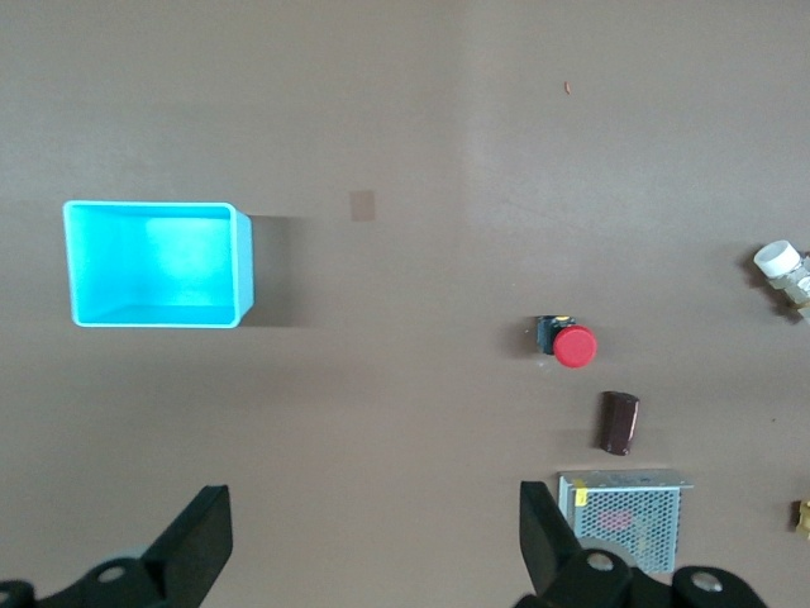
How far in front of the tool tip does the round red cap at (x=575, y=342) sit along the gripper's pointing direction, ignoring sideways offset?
26.8 centimetres
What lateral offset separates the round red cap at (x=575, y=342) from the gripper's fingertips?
15.6 centimetres right
